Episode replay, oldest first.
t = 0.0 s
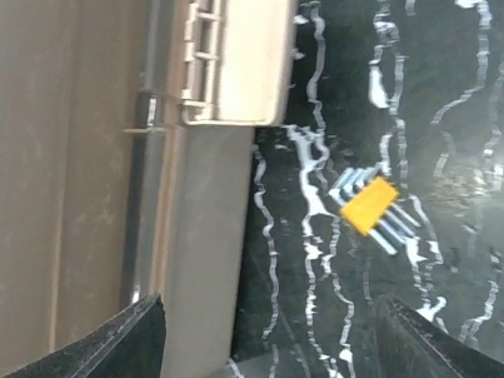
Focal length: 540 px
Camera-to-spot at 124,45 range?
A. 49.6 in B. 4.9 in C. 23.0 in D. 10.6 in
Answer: D
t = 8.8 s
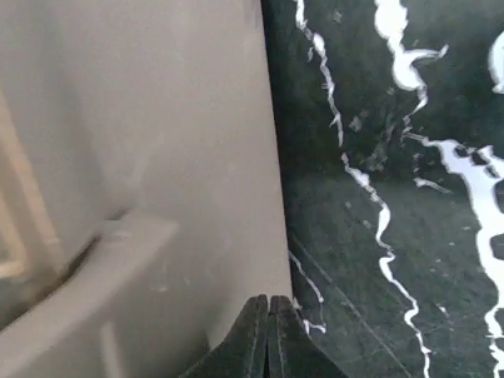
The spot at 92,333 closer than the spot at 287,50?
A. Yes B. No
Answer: A
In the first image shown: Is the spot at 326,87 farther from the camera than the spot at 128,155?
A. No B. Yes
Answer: B
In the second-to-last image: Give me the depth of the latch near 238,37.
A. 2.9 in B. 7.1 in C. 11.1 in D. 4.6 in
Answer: C
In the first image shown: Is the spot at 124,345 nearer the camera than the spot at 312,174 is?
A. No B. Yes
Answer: B
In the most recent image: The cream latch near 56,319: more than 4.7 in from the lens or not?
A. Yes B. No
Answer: B
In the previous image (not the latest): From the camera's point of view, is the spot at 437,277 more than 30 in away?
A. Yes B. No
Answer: B
